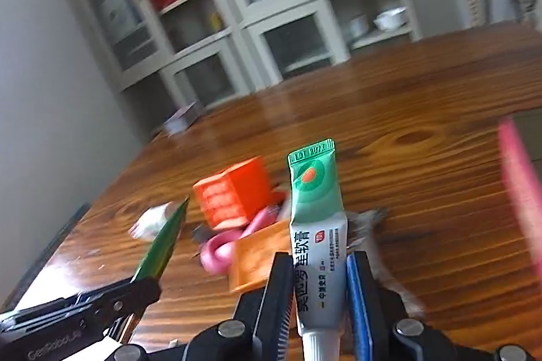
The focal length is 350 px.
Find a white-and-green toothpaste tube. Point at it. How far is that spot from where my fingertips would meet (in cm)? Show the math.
Where the fingertips would meet: at (320, 269), depth ≈ 12.9 cm
White-and-green toothpaste tube: at (317, 207), depth ≈ 13.6 cm
Forward = object depth − fingertip depth = 13.6 − 12.9 = 0.7 cm
Right of the fingertips ≈ -0.1 cm
Down from the fingertips ≈ -2.3 cm
Distance = √(forward² + right² + down²) = √(0.7² + (-0.1)² + (-2.3)²) = 2.4 cm
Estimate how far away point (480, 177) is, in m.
0.282
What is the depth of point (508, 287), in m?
0.186
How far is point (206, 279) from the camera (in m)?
0.302
